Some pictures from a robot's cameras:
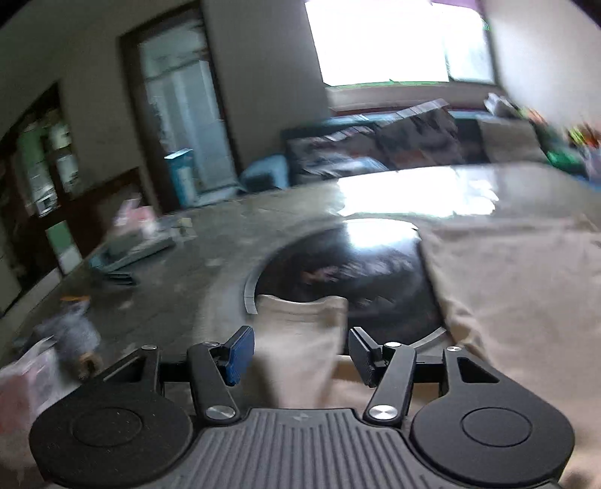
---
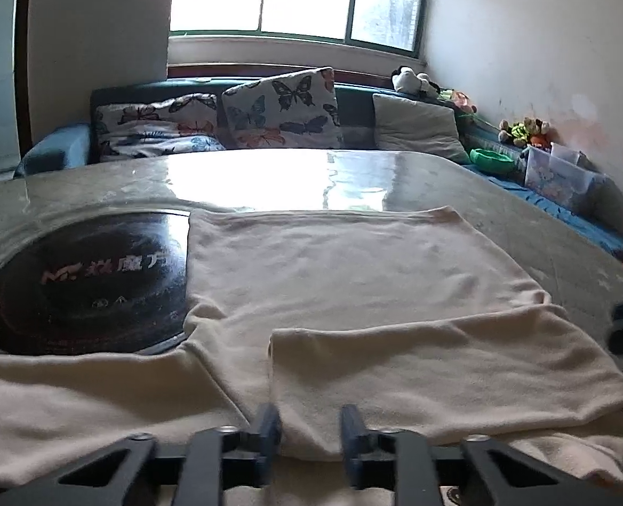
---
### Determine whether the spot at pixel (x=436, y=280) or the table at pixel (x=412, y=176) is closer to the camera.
spot at pixel (x=436, y=280)

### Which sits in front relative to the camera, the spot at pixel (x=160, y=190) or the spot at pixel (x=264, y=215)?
spot at pixel (x=264, y=215)

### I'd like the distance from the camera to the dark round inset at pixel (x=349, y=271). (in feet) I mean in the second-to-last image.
0.9

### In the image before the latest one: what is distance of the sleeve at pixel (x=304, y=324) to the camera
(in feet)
0.8

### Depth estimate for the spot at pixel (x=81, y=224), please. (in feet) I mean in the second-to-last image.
7.1

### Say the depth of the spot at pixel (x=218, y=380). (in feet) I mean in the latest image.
0.6

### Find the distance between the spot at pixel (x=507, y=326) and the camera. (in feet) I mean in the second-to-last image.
0.6

